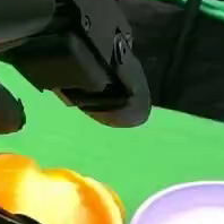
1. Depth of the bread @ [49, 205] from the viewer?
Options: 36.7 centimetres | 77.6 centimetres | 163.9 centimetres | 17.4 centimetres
17.4 centimetres
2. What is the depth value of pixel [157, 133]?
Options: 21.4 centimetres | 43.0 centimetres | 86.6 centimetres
43.0 centimetres
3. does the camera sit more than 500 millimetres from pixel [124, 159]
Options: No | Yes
No
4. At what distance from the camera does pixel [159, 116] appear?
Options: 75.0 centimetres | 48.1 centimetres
48.1 centimetres
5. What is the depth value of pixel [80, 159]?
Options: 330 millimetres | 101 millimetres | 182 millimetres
330 millimetres
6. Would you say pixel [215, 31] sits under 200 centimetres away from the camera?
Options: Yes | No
Yes
